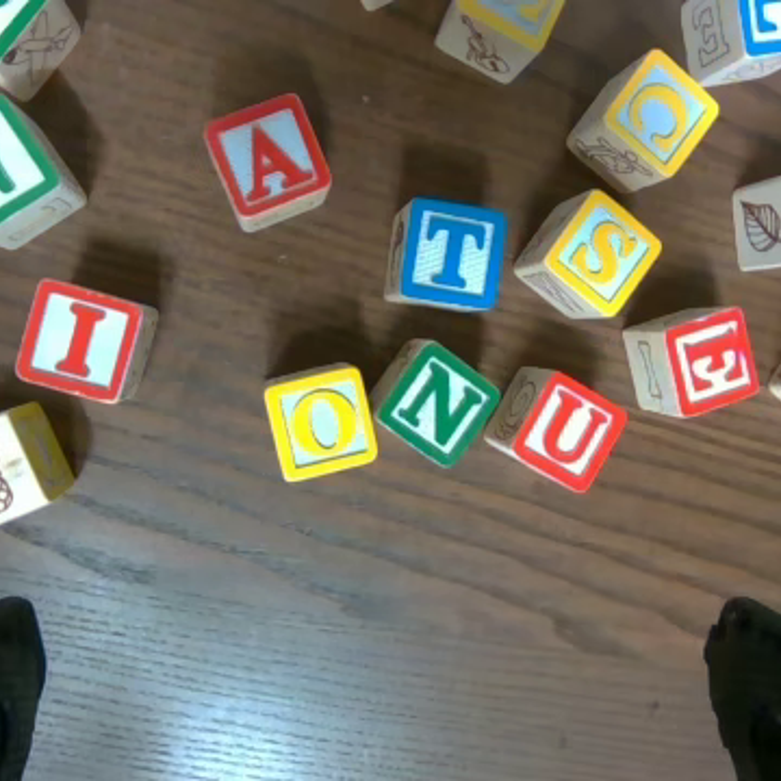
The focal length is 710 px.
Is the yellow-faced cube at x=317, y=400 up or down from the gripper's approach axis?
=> down
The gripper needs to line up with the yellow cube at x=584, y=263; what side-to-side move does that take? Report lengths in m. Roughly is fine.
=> 0.07 metres to the right
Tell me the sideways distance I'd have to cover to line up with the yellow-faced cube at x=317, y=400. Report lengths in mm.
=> 15 millimetres to the left
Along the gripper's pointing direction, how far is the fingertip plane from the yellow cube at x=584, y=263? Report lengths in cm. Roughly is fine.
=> 14 centimetres
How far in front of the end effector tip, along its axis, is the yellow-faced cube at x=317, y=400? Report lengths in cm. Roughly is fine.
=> 12 centimetres
